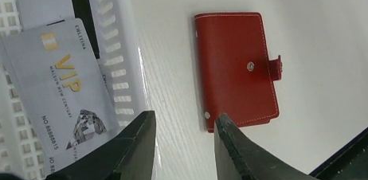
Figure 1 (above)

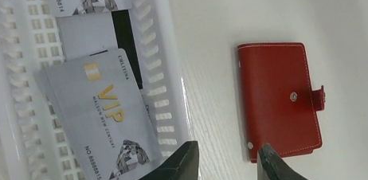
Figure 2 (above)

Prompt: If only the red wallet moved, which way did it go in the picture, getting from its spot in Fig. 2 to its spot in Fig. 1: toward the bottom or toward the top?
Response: toward the top

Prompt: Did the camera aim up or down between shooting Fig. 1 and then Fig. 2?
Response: up

